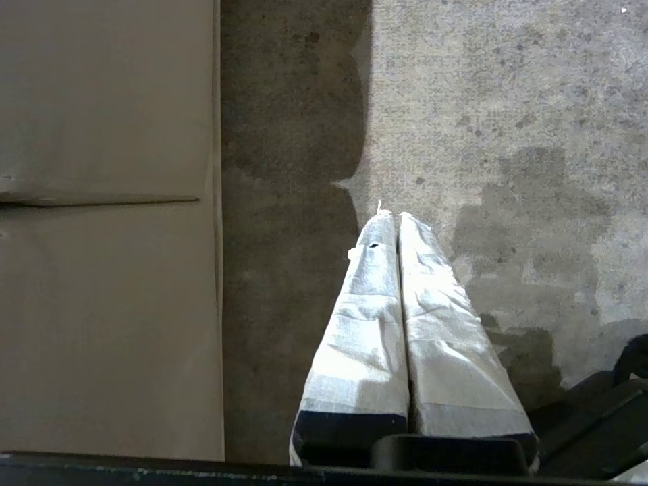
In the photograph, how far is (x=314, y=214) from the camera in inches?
21.13

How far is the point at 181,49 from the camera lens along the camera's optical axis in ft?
0.95

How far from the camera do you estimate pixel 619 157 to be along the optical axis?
1.599 ft

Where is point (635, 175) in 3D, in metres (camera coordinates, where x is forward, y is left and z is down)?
(0.487, -0.365, -0.080)

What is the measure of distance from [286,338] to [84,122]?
40.3 cm

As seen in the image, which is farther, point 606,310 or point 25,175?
point 606,310

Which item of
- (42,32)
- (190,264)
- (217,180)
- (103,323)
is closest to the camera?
(42,32)

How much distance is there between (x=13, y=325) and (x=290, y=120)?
410 millimetres

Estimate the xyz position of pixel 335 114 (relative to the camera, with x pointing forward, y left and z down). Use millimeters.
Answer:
(522, -14, -152)

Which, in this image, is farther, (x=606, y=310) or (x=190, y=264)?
(x=606, y=310)

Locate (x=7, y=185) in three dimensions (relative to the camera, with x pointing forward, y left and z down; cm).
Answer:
(16.4, 11.3, -2.1)

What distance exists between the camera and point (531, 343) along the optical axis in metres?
0.52

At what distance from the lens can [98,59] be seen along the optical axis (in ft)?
0.66

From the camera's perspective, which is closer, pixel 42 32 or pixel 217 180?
pixel 42 32

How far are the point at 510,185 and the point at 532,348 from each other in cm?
20.3

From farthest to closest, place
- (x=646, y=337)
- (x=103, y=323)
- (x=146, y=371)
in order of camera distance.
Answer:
(x=646, y=337)
(x=146, y=371)
(x=103, y=323)

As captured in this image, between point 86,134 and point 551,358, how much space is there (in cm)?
53.8

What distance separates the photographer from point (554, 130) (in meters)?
0.49

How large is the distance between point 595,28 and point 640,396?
0.40 meters

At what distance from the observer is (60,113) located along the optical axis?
18.1 cm

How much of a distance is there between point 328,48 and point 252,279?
29.2 centimetres

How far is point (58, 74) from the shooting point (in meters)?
0.18

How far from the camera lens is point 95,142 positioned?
8.25 inches
